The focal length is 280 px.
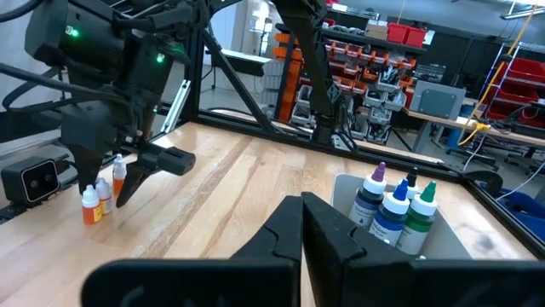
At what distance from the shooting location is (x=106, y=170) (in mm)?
443

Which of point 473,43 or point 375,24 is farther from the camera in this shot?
point 473,43

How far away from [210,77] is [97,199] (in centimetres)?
489.2

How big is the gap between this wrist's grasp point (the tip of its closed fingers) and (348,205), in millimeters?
330

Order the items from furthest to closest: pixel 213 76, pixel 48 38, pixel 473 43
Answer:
pixel 213 76, pixel 473 43, pixel 48 38

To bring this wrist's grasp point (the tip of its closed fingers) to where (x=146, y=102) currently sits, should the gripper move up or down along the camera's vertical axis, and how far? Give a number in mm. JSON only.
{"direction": "up", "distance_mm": 77}

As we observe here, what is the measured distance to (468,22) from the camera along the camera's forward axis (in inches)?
150.32

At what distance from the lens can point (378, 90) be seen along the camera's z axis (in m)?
2.105

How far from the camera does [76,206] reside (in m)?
0.354

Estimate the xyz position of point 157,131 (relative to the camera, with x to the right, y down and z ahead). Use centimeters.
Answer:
(-26.9, -5.4, 63.6)

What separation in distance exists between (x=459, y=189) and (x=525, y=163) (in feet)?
12.339

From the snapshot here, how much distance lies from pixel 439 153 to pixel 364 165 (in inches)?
122.01

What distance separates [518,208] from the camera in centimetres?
226.6

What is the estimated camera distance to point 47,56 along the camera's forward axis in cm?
24.8

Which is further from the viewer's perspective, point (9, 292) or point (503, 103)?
point (503, 103)

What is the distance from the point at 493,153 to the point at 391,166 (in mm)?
3655

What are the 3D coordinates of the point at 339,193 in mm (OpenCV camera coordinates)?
(97, 57, 410)

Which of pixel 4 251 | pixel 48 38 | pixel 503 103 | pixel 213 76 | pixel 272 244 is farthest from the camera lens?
pixel 213 76

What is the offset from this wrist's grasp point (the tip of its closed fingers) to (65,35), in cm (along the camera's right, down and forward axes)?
(-19.7, -12.5, 13.3)

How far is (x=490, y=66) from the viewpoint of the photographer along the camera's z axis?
348.5cm

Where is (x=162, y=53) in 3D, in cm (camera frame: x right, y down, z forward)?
(-12.5, -11.4, 30.7)

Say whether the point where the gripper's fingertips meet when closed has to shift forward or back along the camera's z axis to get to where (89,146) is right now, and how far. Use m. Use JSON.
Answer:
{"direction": "forward", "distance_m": 0.169}

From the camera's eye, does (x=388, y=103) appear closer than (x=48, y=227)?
No

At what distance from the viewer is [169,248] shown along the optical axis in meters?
0.320

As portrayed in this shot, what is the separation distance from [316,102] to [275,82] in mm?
2138

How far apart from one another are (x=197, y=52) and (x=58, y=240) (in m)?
0.503

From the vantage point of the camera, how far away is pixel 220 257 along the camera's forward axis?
1.059 feet
